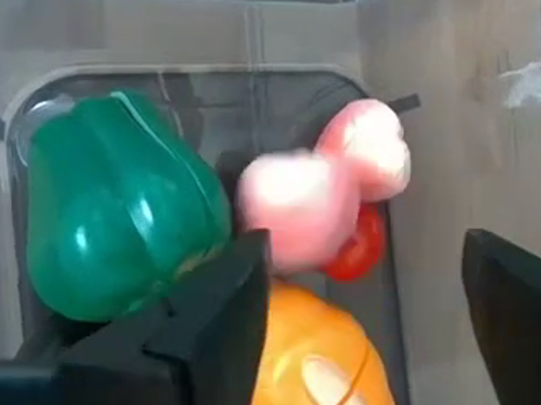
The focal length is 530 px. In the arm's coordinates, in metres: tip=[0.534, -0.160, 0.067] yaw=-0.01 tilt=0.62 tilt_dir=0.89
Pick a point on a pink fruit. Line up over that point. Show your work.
Pink fruit: at (298, 186)
Spot straight below the gripper: (306, 251)
Error right in the picture ≈ -0.003 m
Error up in the picture ≈ 0.018 m
Picture right, in the arm's axes = (cos(yaw), sin(yaw)) = (cos(-0.01), sin(-0.01)) = (1.000, -0.010)
Picture up, in the arm's axes = (-sin(yaw), cos(yaw)) = (0.010, 1.000)
Move = error right * picture right + error up * picture up = -0.003 * (1.000, -0.010) + 0.018 * (0.010, 1.000) = (-0.003, 0.018) m
Goal = tip + move = (0.534, -0.160) + (-0.003, 0.018) = (0.531, -0.142) m
Distance to move = sqrt((-0.003)^2 + 0.018^2) = 0.018 m
Lined up already (within 0.02 m)? 0.018 < 0.02, so yes
